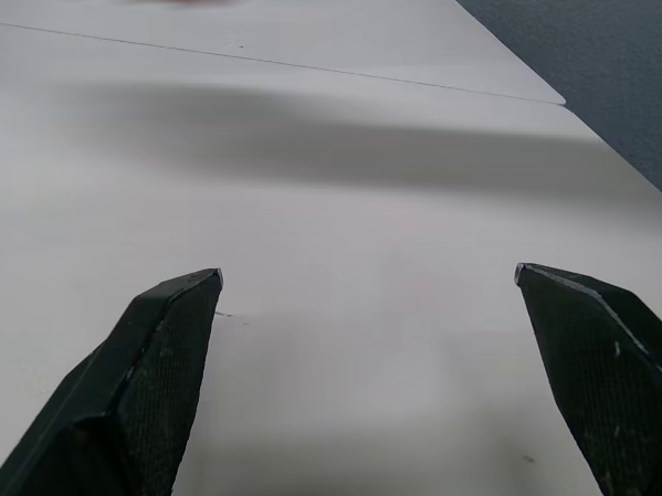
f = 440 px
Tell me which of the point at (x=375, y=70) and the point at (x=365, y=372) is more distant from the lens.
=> point at (x=375, y=70)
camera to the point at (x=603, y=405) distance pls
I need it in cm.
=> 7.1
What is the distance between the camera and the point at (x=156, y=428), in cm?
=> 6.7
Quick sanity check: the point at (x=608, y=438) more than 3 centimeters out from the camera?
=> Yes.
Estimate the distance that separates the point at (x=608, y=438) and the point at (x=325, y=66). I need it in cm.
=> 27.6
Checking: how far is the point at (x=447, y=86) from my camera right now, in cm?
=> 30.9
